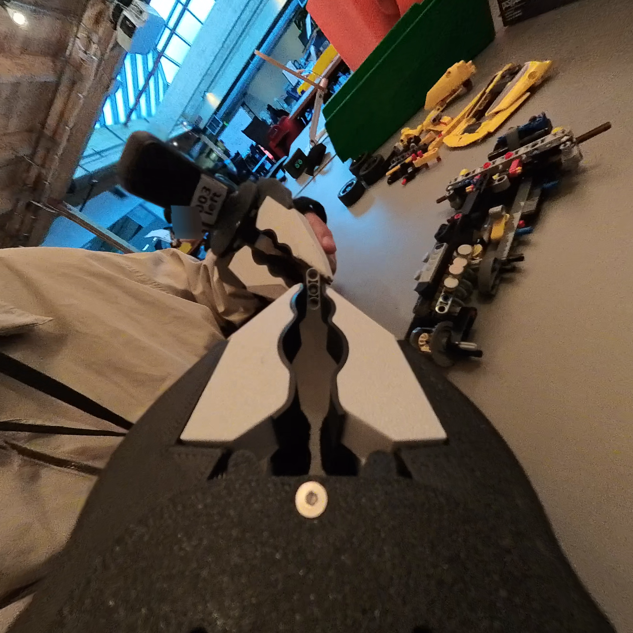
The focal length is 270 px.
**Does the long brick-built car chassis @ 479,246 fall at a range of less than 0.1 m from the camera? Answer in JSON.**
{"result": false}

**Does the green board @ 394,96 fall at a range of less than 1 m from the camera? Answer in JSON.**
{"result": true}

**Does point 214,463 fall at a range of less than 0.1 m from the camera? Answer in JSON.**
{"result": true}

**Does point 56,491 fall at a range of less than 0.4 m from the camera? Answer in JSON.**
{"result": true}

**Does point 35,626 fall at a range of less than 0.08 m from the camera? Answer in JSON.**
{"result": true}

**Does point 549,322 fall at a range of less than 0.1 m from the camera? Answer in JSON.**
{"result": false}

